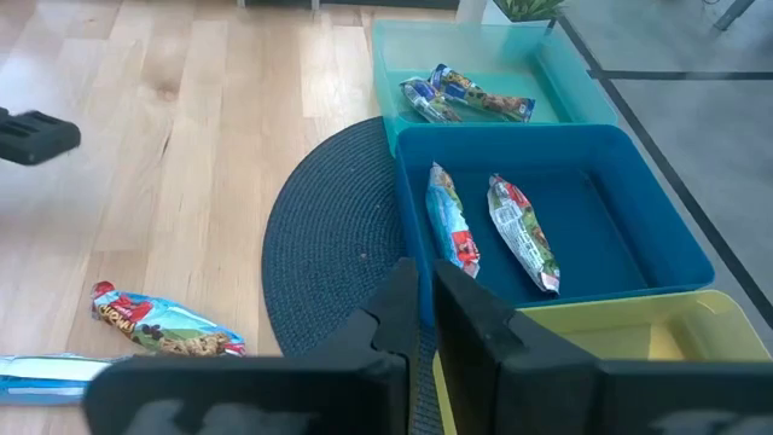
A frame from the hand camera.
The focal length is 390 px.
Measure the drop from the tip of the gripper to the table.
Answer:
9.4 in
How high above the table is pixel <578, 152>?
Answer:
1.4 in
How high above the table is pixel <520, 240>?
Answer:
1.0 in
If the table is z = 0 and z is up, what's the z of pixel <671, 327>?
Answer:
0.6 in
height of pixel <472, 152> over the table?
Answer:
1.5 in
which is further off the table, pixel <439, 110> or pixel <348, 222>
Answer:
pixel <439, 110>
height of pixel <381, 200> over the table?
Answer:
0.0 in
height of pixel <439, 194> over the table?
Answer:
1.2 in
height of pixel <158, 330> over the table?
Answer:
1.0 in
